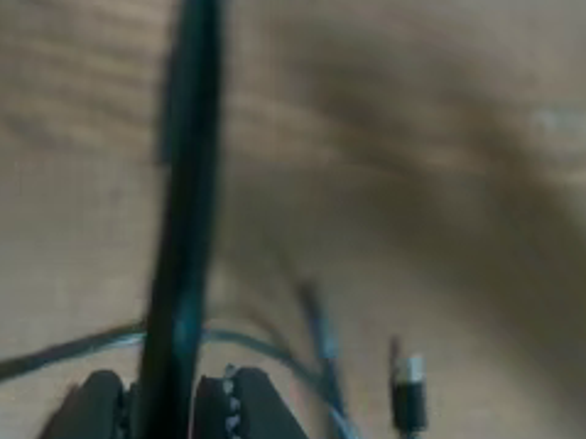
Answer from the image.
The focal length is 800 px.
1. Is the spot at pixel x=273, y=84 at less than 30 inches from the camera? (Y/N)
Y.
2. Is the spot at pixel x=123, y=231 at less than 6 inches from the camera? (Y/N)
N.
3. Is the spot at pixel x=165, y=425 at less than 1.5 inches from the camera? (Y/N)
N.
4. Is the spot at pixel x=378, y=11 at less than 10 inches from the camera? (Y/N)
N.
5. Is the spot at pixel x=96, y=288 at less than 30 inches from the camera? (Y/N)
Y.
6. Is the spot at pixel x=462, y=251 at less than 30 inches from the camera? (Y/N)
Y.
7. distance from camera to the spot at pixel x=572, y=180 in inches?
19.2 inches.
